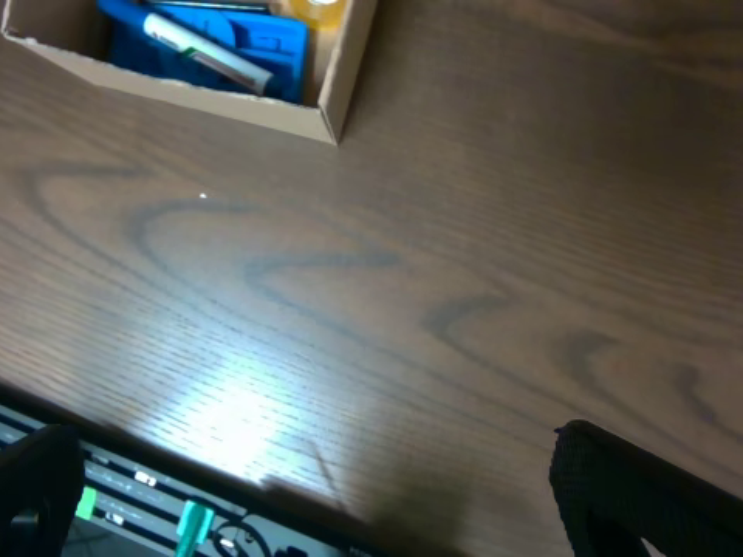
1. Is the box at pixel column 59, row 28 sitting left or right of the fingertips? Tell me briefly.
Should be left.
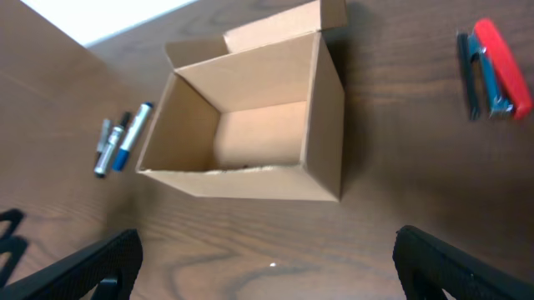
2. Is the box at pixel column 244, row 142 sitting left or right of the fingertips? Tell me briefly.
Should be left.
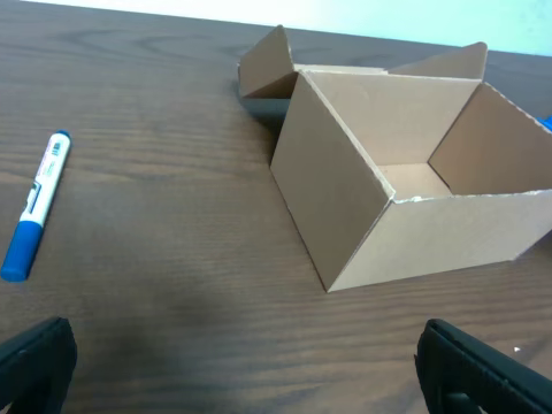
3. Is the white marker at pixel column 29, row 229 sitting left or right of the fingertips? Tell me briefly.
Should be left.
